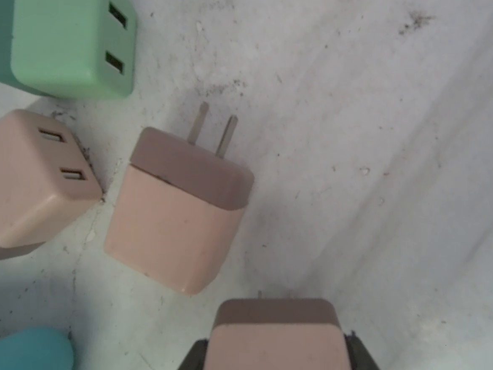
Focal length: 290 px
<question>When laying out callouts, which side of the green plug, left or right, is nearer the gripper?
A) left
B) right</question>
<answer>B</answer>
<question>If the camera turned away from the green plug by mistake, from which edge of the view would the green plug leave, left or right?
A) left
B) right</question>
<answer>A</answer>
